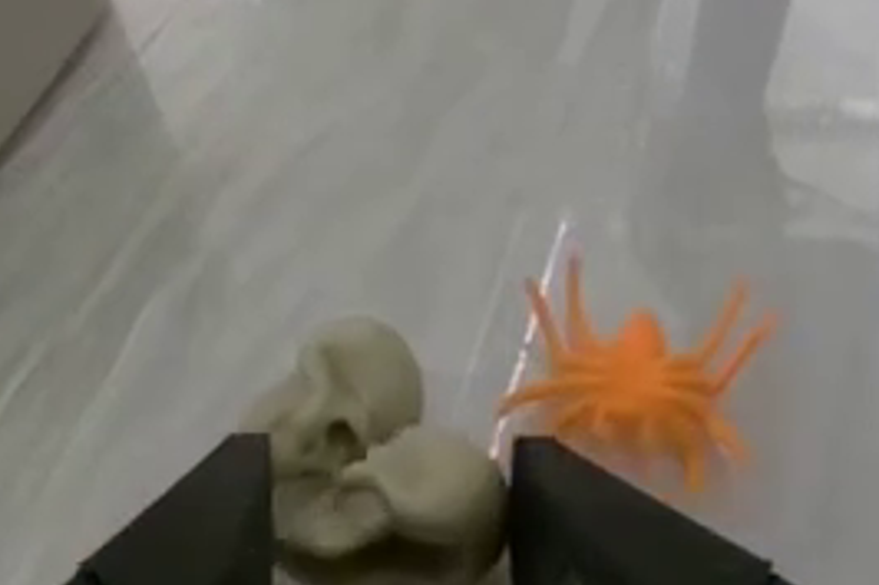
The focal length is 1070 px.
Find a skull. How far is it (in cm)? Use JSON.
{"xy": [394, 523], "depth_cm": 10.5}
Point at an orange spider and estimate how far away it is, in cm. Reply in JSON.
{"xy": [636, 391], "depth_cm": 12.0}
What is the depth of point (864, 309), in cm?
12.6
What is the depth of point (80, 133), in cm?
16.9
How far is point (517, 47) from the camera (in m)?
0.170
